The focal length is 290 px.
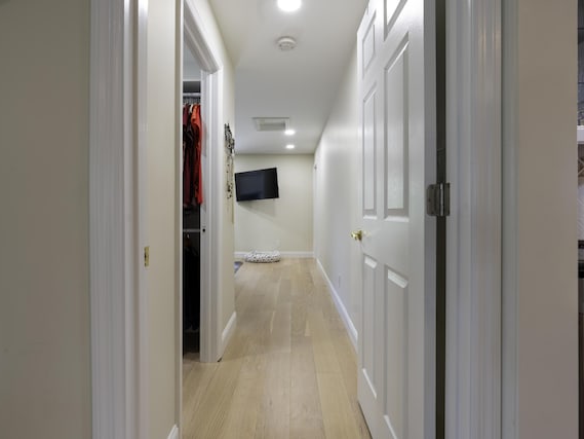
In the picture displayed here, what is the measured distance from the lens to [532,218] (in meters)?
0.63

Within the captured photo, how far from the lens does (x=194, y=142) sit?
210 cm

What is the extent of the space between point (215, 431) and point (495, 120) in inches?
64.4

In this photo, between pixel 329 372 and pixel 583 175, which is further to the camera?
pixel 329 372

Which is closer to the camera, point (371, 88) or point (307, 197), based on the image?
point (371, 88)

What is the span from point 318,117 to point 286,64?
5.00ft

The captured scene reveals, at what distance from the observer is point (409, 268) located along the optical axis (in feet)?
3.12

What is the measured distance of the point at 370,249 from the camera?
1.40 m

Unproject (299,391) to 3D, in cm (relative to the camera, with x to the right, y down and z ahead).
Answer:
(4, 98, 169)

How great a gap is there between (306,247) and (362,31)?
214 inches

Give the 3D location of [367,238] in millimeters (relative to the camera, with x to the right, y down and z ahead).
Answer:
(366, 89, 1426)

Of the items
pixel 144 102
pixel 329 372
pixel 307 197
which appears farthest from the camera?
pixel 307 197

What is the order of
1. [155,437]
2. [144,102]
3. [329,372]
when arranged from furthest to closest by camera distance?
[329,372], [155,437], [144,102]

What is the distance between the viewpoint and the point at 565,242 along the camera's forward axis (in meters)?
0.64

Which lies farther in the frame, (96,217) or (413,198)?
(413,198)

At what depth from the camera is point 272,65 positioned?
105 inches

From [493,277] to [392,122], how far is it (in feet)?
2.18

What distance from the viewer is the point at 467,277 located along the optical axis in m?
0.69

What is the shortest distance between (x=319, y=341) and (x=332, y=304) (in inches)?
39.0

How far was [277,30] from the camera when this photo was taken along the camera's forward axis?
7.00 ft

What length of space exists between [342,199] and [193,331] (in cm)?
183

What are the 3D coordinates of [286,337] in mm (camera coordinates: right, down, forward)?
(-43, 968, 2420)

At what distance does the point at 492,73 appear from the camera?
653mm
